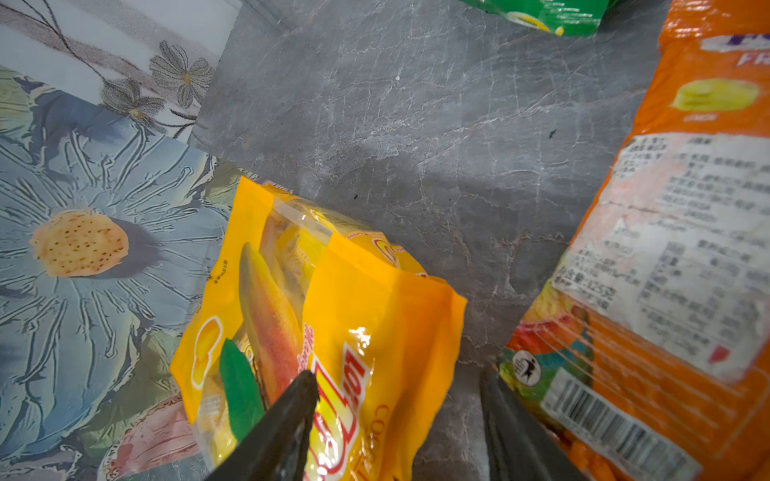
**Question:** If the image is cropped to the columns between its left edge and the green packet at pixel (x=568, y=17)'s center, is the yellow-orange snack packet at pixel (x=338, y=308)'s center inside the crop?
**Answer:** yes

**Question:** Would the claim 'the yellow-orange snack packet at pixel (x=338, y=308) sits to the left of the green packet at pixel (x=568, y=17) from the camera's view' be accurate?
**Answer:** yes

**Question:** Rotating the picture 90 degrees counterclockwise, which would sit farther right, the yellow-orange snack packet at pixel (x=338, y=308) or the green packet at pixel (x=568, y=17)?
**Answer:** the yellow-orange snack packet

